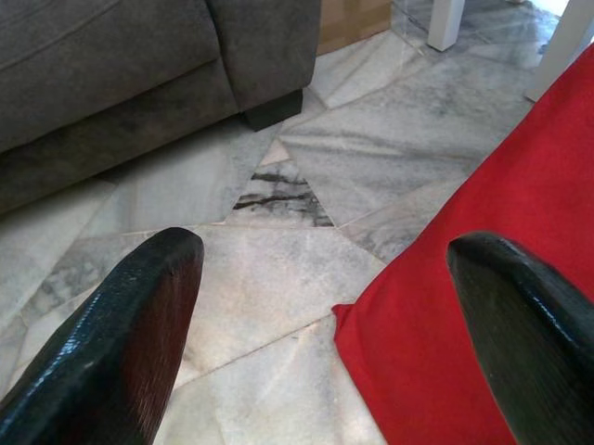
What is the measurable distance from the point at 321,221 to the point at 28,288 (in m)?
0.577

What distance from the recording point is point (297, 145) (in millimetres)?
814

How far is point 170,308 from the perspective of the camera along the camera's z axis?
76 mm

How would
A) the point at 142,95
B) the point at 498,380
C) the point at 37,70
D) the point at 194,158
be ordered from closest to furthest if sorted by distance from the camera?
the point at 498,380 < the point at 37,70 < the point at 142,95 < the point at 194,158

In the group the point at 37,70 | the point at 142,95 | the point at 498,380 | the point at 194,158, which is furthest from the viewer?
the point at 194,158

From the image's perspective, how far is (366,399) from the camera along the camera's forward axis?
521 mm

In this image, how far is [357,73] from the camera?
2.962ft

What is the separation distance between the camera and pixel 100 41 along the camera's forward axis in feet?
1.746

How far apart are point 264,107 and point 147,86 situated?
9.98 inches

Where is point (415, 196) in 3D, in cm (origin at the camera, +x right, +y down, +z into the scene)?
(22.0, -4.5, 70.3)

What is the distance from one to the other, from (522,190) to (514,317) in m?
0.309

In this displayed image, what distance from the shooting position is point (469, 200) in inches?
15.20

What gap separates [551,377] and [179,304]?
0.073m

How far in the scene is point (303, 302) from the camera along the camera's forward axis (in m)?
0.625

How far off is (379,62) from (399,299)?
0.665 m

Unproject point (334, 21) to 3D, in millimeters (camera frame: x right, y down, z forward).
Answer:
(88, -479, 899)

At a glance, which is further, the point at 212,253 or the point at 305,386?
the point at 212,253

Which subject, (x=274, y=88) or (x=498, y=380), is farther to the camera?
(x=274, y=88)

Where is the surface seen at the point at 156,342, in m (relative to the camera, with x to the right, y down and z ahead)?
(-0.026, 0.023, 0.069)

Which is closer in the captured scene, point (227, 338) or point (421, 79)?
point (227, 338)

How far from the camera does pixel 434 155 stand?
2.448 ft

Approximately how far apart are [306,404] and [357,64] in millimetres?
766

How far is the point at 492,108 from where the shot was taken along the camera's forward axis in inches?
30.97
